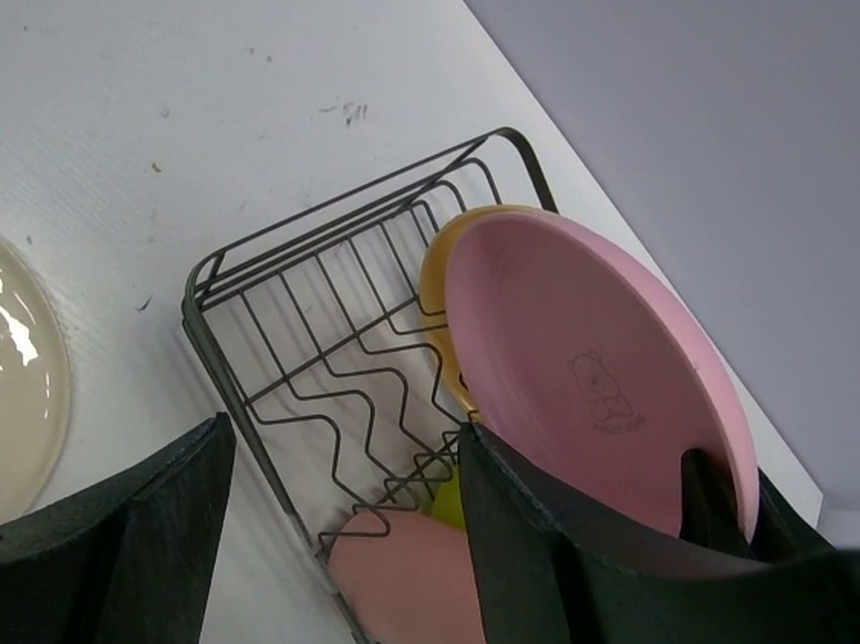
How far am I from the wavy dividers near (332, 421), measured at the fingertips? A rough figure will do.
approx. 11in
Am I closer to the lime-green bowl near (444, 504) or to the salmon-pink tumbler near (418, 577)?
the salmon-pink tumbler
